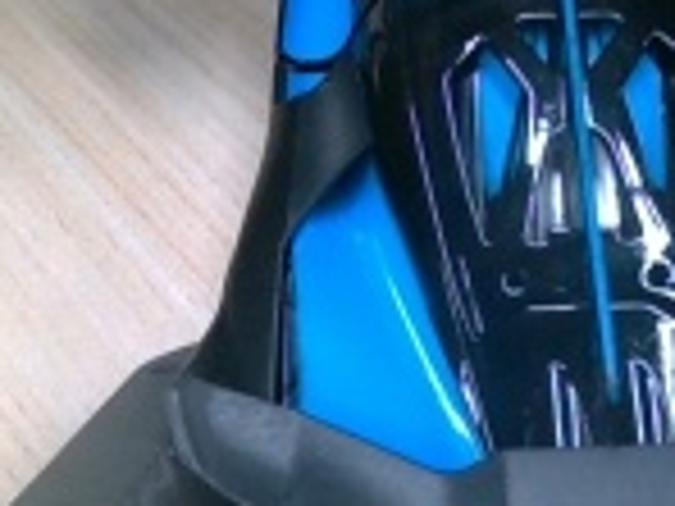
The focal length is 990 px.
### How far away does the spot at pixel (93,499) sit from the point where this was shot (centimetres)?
Approximately 6.8 centimetres.

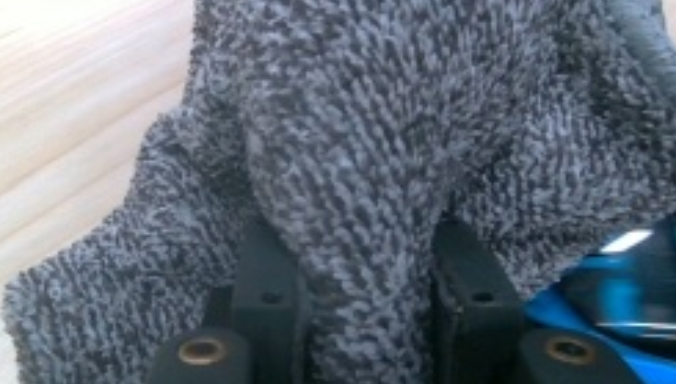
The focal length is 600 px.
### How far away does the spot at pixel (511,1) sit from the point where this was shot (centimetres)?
Approximately 8.6 centimetres.

